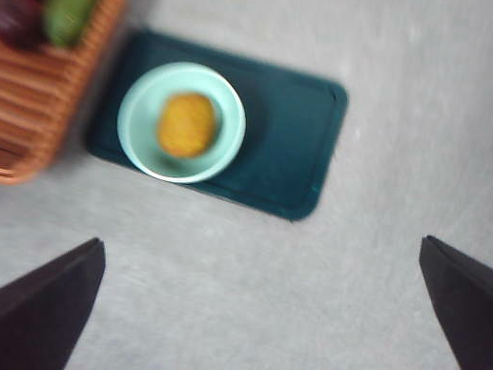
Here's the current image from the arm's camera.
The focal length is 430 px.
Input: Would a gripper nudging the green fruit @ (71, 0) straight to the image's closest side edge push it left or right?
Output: left
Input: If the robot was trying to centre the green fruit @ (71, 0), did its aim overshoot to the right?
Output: yes
